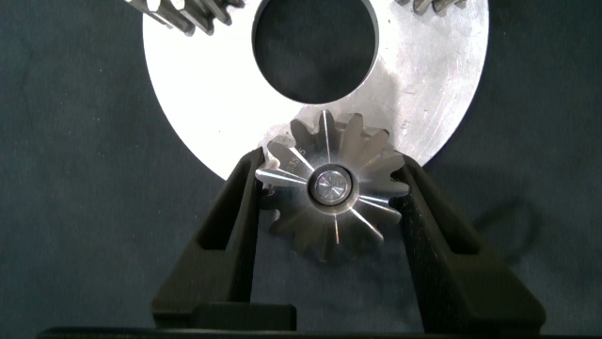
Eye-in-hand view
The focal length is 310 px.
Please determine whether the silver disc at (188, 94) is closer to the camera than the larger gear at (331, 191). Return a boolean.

false

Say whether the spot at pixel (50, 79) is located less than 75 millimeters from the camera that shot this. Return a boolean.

false

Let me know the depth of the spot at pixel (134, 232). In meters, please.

0.143 meters

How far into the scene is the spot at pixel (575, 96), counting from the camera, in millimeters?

133 millimeters

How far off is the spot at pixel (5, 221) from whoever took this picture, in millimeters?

142 millimeters

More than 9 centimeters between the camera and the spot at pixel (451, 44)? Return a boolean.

true

